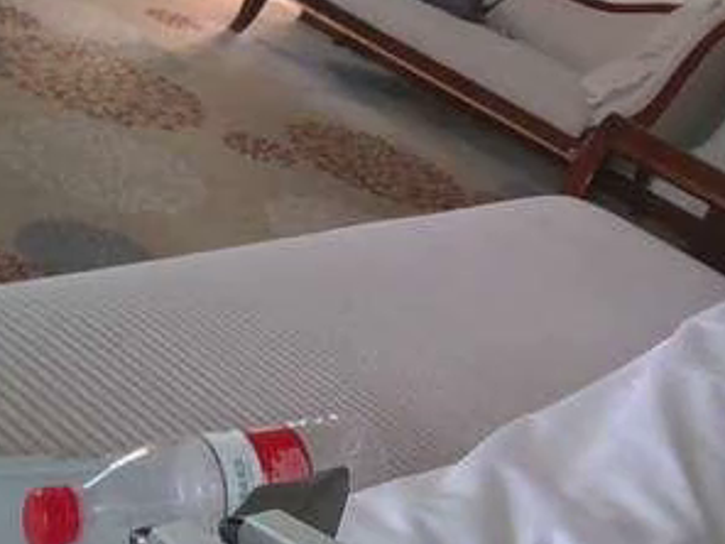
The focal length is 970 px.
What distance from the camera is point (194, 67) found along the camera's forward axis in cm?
304.3

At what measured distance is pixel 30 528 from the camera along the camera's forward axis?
508 millimetres

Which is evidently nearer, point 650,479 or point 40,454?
point 650,479

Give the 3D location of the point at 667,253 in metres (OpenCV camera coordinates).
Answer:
(0.493, -0.031, 1.513)

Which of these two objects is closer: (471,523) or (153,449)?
(471,523)

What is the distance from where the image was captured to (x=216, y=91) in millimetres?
2902

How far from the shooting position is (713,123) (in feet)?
9.914

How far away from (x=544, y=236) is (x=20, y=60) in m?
1.684

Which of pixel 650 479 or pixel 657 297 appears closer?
pixel 650 479

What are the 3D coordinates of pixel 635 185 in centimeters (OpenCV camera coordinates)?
(101.7, -32.7, 350.1)

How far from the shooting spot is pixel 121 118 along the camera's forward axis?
2.439 meters

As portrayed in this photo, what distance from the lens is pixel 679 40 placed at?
9.232 feet

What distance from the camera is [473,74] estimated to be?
3.087 metres

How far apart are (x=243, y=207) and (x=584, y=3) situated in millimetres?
1851

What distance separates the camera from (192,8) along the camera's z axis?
3.699 meters

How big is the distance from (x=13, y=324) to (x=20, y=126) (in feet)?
5.186

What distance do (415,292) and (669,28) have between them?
2342mm

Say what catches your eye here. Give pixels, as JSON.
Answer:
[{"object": "clear plastic bottle", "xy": [123, 510]}]
